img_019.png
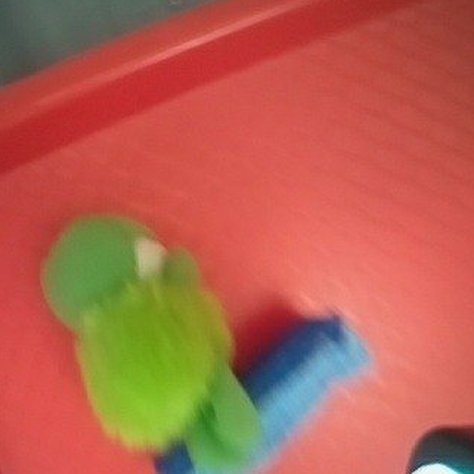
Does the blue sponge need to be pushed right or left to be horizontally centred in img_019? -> left
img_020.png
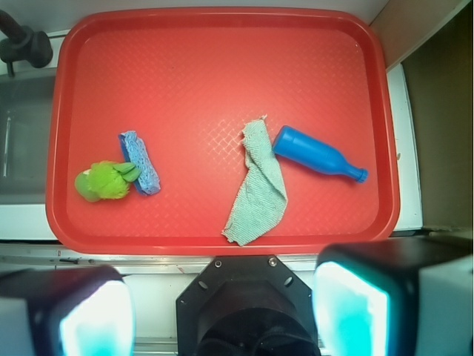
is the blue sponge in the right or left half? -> left
